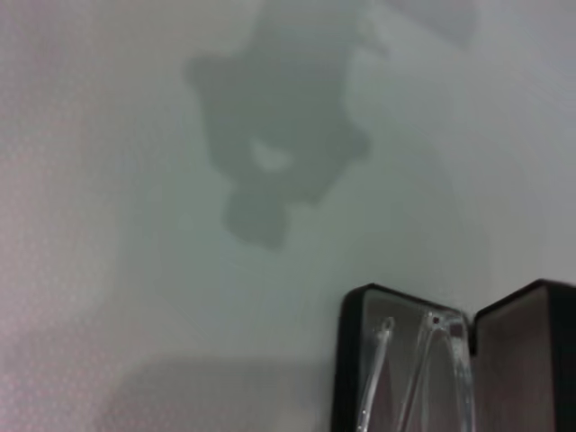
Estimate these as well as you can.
depth of the spot at pixel [165, 356]
A. 8 cm B. 12 cm C. 19 cm
C
Please verify whether the lens is less than 10 cm from the spot at pixel [206, 237].
A. Yes B. No
B
Which is further off, the spot at pixel [9, 121] or the spot at pixel [337, 58]?
A. the spot at pixel [9, 121] B. the spot at pixel [337, 58]
B
What's the camera depth reading for the spot at pixel [412, 166]?
A. 45 cm B. 104 cm C. 68 cm D. 29 cm
D
How far is the spot at pixel [323, 214] from me, looking through this camera?
A. 25 cm B. 15 cm
A
